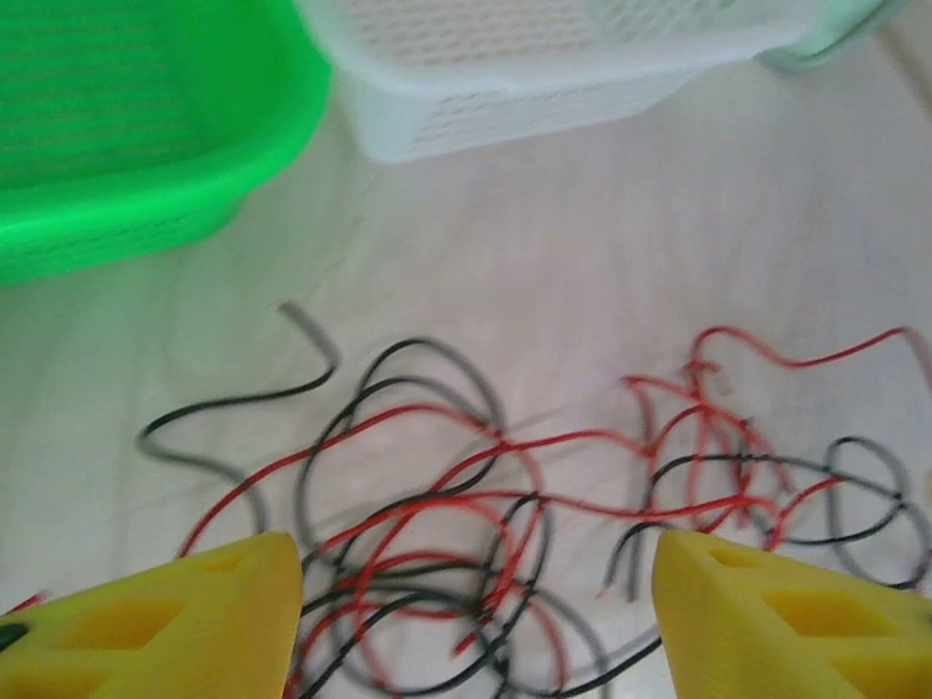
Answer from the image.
Given that the white basket near [439, 76] won't move, must the green basket near [150, 109] go left or right to reach it?
Right.
Would the fingertips go beyond being level with the green basket near [150, 109] if the gripper moved 9 centimetres the way it points?
No.
